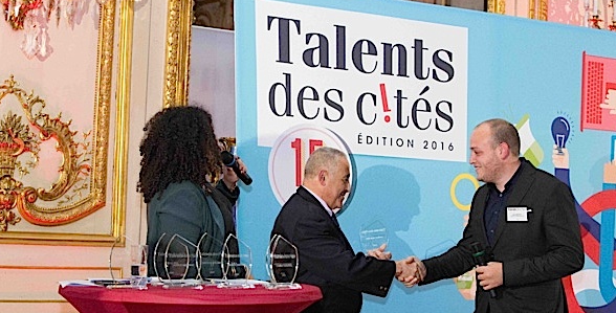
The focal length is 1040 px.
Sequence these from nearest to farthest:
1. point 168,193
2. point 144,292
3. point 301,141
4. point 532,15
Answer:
point 144,292 < point 168,193 < point 301,141 < point 532,15

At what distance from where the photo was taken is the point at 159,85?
5460 millimetres

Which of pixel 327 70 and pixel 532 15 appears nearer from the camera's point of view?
pixel 327 70

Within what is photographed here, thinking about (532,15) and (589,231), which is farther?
(532,15)

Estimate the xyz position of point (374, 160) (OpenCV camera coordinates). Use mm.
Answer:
(323, 20, 5065)

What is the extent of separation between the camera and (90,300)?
10.3 feet

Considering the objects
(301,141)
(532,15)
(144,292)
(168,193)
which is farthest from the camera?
(532,15)

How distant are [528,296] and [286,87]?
148 centimetres

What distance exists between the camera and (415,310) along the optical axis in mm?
5125

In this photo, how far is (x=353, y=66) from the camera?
5.03m

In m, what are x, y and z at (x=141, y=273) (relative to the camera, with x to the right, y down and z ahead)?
(-0.52, 0.37, 3.29)

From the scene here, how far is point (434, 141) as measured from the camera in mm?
5204

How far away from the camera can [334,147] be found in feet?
16.2

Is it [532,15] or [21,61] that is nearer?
[21,61]

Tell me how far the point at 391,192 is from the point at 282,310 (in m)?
1.97

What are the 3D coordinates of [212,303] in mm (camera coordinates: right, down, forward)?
(-277, 424, 3014)

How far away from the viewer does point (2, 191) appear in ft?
16.6

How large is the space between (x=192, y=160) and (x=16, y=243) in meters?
1.63

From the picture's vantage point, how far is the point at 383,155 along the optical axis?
5088 millimetres

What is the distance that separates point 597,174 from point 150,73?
8.01ft

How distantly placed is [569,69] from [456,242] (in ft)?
3.72

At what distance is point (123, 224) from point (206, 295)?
2.39 meters

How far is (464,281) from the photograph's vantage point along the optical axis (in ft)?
17.4
